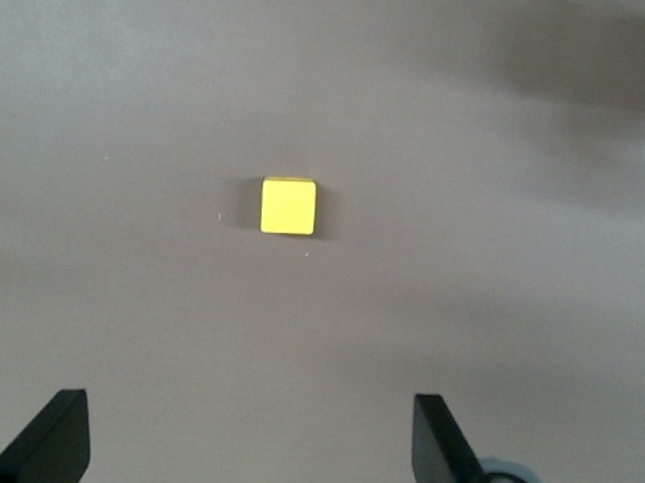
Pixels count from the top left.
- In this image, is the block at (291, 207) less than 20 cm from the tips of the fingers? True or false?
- False
